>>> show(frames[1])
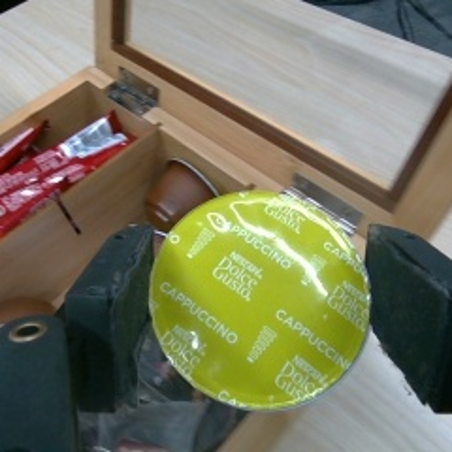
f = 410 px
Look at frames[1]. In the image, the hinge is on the left.
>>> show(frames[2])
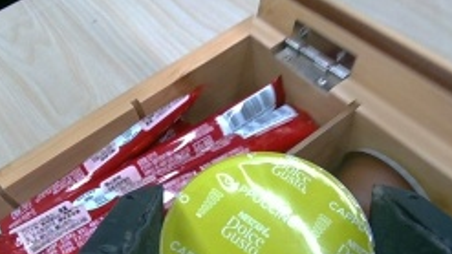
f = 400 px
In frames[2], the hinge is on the right.
